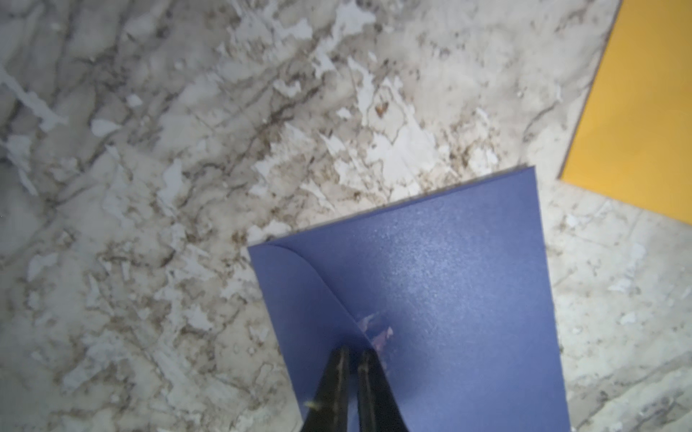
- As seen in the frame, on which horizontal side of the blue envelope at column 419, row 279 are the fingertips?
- left
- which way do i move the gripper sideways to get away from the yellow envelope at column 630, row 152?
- left
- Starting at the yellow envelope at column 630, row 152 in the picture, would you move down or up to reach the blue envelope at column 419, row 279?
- down
